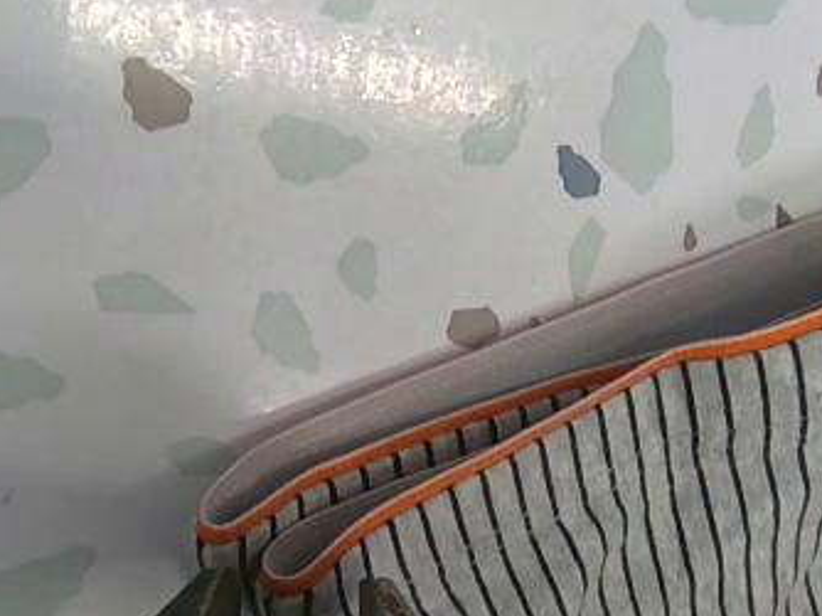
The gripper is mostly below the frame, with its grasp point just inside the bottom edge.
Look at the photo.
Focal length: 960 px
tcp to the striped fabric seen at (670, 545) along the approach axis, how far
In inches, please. 1 in
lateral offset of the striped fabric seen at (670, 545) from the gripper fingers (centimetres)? right by 7 cm
